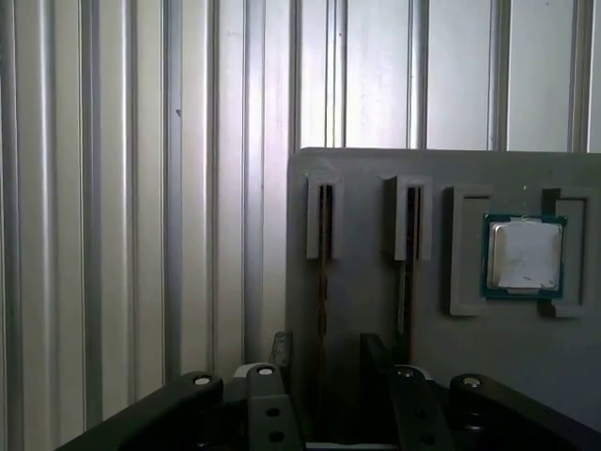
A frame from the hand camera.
(1) Determine whether the surface at [549, 415] is positioned at a distance of less than 0.18 meters from the camera. (Y/N)
Solution: Y.
(2) Give me the range from the camera to the surface at [304, 342]. Measure in meters. A rough figure will do. Number only.
Solution: 0.18
(3) What distance is the surface at [135, 222] from the camera at in meters? A rough figure will do. Number only.
Solution: 0.18
(4) From where this photo was taken, how far away is the surface at [585, 372] in meters? A rough figure will do. Number only.
Solution: 0.18
(5) what is distance of the surface at [480, 146] to the camera
Measure in meters. A rough figure will do. Number only.
Solution: 0.18
(6) What's the depth to the surface at [199, 167] in meters? A rough figure will do. Number only.
Solution: 0.18
(7) For the log: distance between the surface at [199, 167] and the surface at [549, 415] in meters? A rough figure will do. Number only.
Solution: 0.16
(8) Depth to the surface at [459, 50], please. Measure in meters. A rough figure will do. Number only.
Solution: 0.18
